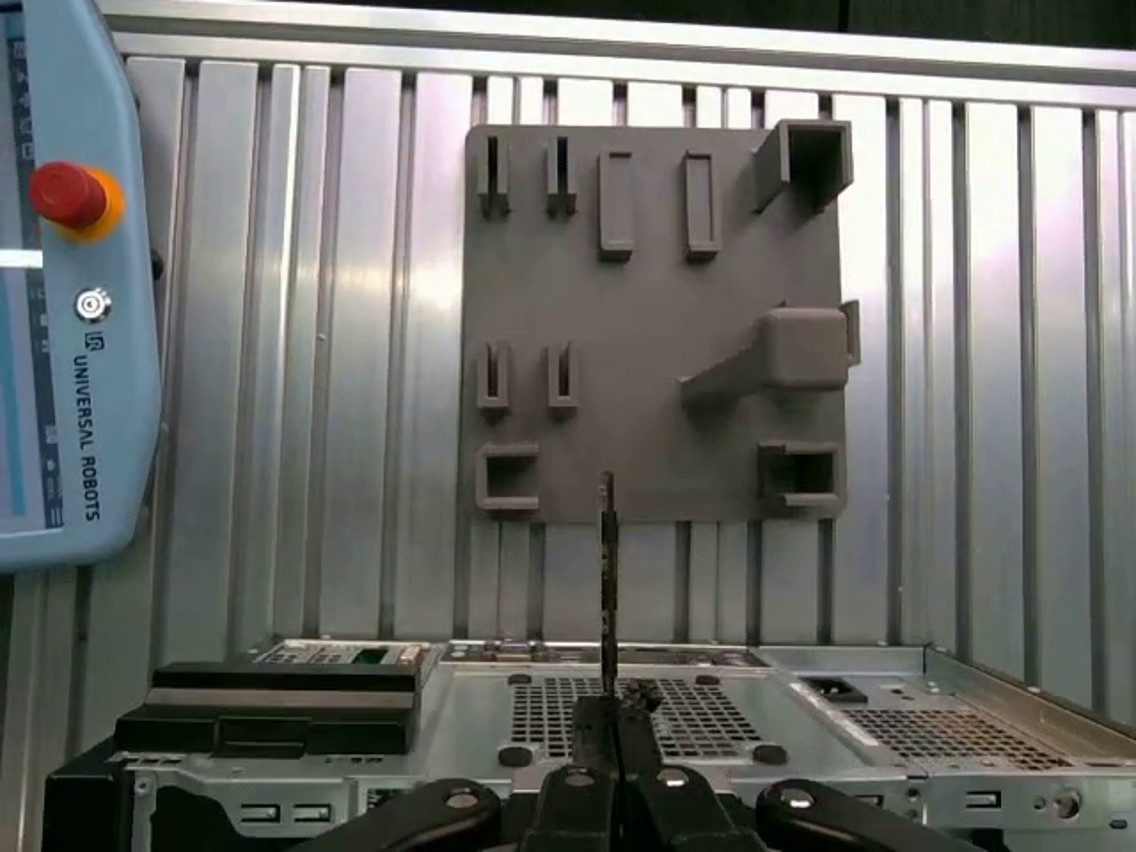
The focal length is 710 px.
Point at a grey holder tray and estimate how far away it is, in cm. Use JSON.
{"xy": [661, 336], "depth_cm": 38.0}
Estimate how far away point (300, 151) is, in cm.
38.3
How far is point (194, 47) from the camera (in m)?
0.38
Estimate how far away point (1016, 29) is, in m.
1.27
